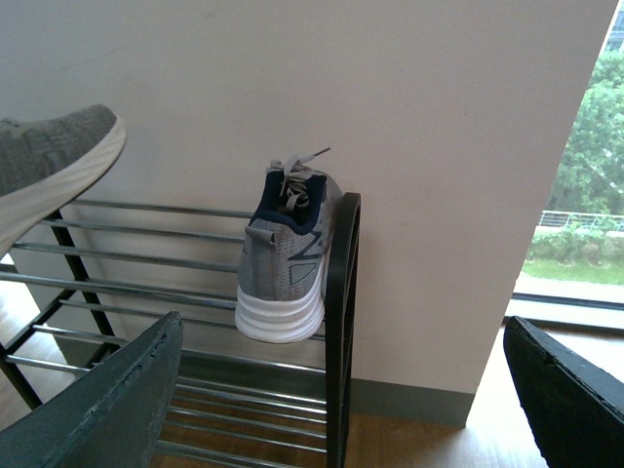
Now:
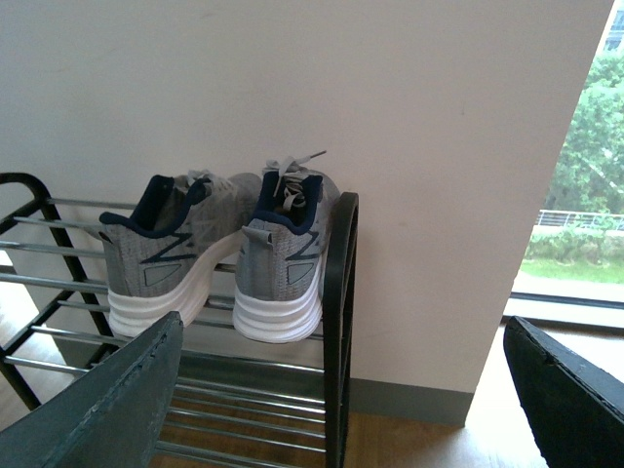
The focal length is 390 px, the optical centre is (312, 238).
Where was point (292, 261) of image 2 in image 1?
[294, 261]
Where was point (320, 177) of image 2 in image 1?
[324, 177]
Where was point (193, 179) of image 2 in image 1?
moved
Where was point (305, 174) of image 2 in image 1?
[309, 173]
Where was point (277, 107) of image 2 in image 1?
[279, 107]
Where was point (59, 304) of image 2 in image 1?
[61, 303]
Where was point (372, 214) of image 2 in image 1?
[374, 214]
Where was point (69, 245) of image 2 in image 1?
[71, 244]
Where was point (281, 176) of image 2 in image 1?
[286, 176]
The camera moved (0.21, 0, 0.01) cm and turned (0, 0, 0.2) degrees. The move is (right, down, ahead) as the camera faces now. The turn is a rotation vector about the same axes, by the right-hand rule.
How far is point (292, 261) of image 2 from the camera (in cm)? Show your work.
Match in image 1: (294, 261)
Lens distortion: small
Corrected for the turn = (294, 261) rotated by (0, 0, -0.2) degrees = (294, 261)
Parallax in x = 294 - 292 = 2 px, too small to triangulate
Depth ≈ 31.4 cm
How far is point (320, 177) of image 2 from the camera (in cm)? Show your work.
Match in image 1: (324, 177)
Lens distortion: small
Corrected for the turn = (324, 177) rotated by (0, 0, -0.2) degrees = (324, 177)
Parallax in x = 324 - 320 = 4 px, too small to triangulate
Depth ≈ 37.7 cm
